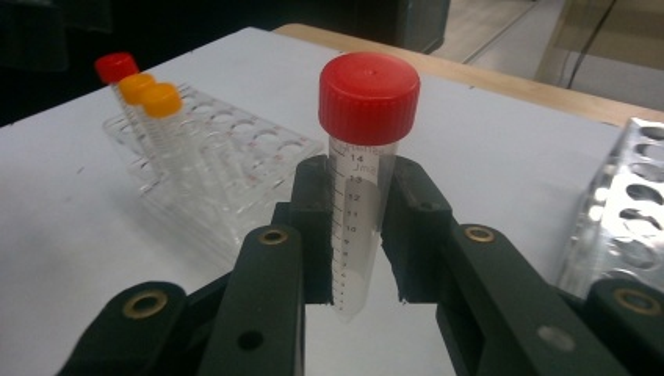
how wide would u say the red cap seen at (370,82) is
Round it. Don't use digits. Two centimetres.
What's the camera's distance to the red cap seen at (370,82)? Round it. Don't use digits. Six centimetres.
